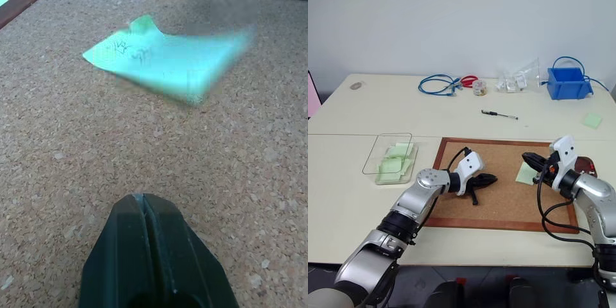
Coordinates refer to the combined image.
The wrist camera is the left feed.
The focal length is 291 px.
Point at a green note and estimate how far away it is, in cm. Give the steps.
Position in the image: (167, 58)
Edges: (87, 50), (228, 66)
Apparent span = √((228 - 87)² + (66 - 50)²) = 142 px
Physical span ≈ 7.9 cm
Depth = focal length · physical span / apparent span = 291 · 7.9 / 142 = 16.2 cm
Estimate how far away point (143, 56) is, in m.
0.159
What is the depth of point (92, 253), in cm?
7.4
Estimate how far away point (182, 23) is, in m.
0.180
